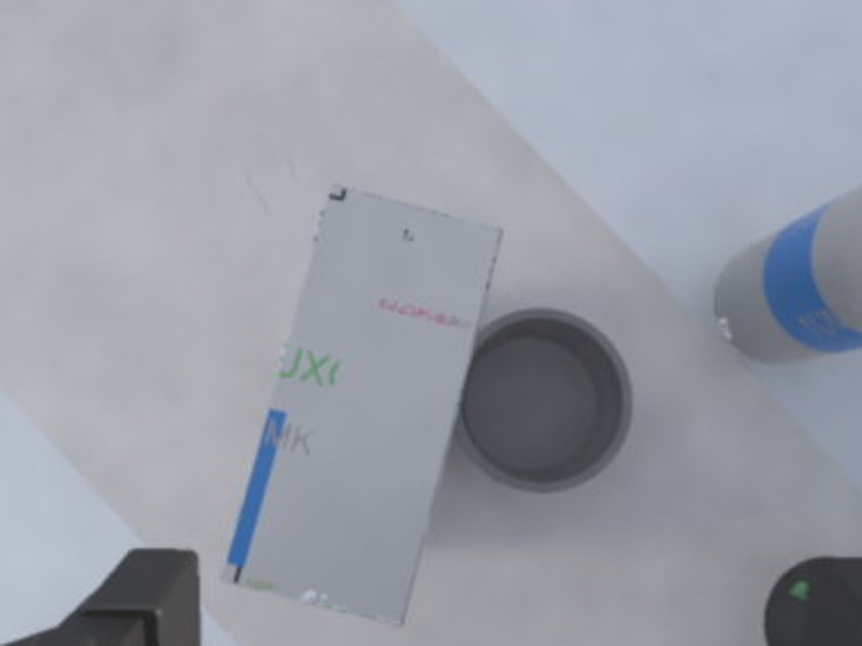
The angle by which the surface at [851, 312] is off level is 90 deg.
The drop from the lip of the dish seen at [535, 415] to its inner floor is 2.5 centimetres.
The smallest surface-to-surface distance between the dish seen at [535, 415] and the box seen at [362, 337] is 0.7 centimetres.
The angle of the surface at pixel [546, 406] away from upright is 90 deg.
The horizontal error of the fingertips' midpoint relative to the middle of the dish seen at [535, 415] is 6.7 centimetres.
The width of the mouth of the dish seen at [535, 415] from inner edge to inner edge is 6.3 centimetres.
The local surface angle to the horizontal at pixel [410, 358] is 0 deg.
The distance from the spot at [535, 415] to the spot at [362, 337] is 18.2 centimetres.
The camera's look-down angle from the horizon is 81 deg.
